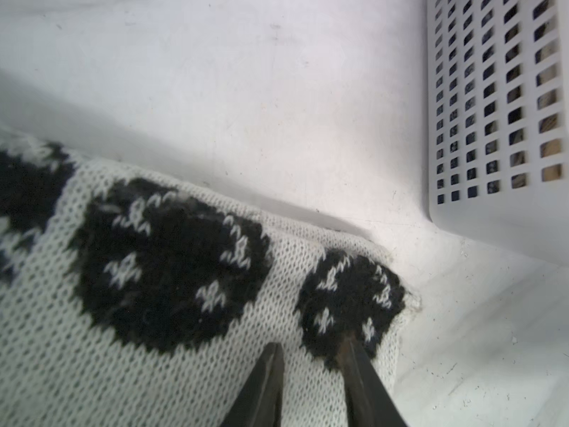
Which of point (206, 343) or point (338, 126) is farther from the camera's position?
point (338, 126)

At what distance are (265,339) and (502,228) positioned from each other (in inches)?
5.20

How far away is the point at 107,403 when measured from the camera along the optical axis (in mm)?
86

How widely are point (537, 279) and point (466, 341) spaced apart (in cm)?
13.1

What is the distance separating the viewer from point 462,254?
0.651 ft

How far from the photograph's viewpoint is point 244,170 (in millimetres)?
138

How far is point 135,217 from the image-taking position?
0.290 feet

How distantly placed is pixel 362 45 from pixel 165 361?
212mm

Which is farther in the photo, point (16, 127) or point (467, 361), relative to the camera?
point (467, 361)

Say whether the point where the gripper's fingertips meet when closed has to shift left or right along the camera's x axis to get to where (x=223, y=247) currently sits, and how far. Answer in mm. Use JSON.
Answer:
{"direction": "left", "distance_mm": 31}

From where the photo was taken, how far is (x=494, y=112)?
0.123 m

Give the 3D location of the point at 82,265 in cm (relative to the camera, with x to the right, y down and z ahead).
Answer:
(-6.6, 1.6, 8.3)

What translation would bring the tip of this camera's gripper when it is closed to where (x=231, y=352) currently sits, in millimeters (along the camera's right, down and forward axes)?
(-28, 3, 4)

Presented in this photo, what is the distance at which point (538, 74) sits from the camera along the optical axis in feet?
0.328

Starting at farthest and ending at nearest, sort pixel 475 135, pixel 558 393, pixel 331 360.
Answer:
pixel 558 393 → pixel 475 135 → pixel 331 360

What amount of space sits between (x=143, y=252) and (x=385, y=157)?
16.1 cm

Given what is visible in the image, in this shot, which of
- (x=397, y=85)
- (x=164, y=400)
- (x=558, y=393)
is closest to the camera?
(x=164, y=400)

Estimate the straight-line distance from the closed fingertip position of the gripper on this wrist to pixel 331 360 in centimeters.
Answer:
2.9

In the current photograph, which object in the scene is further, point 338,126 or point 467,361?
point 467,361

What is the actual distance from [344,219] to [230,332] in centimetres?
9.6

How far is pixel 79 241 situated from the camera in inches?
3.28

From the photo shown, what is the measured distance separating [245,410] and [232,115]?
12.6 cm

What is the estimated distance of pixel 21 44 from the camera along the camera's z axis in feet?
0.355

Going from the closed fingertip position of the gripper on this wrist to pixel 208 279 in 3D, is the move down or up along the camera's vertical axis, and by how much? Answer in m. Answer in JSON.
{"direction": "up", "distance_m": 0.025}

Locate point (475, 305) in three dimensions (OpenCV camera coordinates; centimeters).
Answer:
(17.1, 7.7, 20.2)

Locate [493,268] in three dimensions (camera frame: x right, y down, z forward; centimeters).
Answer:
(19.8, 4.9, 21.4)

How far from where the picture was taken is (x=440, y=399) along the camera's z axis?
18.3 centimetres
